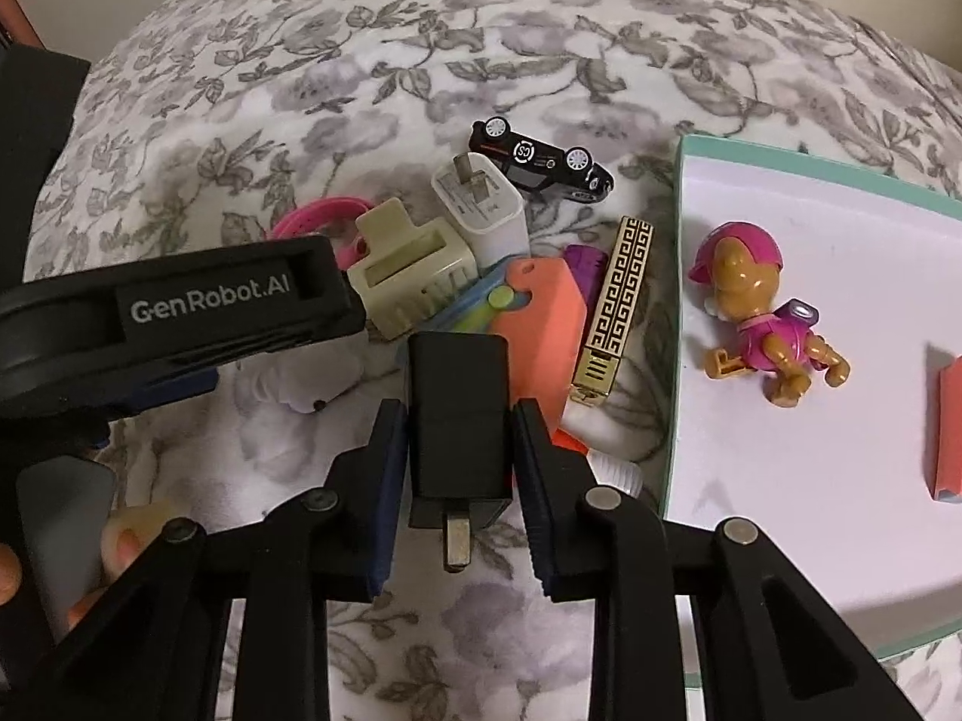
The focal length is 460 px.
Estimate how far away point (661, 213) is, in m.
0.211
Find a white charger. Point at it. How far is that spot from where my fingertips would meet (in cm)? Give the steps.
Where the fingertips would meet: pixel (457, 421), depth ≈ 12.9 cm
White charger: pixel (483, 213), depth ≈ 18.1 cm
Ahead = object depth - fingertip depth = 18.1 - 12.9 = 5.2 cm
Right of the fingertips ≈ 1.1 cm
Down from the fingertips ≈ -6.8 cm
Distance = sqrt(ahead^2 + right^2 + down^2) = sqrt(5.2^2 + 1.1^2 + (-6.8)^2) = 8.6 cm
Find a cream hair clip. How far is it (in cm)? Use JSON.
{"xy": [415, 277], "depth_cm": 18.6}
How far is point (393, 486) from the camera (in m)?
0.093
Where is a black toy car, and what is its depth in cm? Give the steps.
Pixel: (539, 161)
Edge pixels: (529, 192), (548, 143)
Size in pixels = sqrt((548 - 529)^2 + (192 - 143)^2) = 53 px
True size ≈ 2.5 cm
Depth = focal length * true size / size in pixels = 460 * 2.5 / 53 = 21.7 cm
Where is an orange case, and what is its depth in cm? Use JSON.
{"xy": [543, 319], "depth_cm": 16.3}
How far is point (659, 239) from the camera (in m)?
0.206
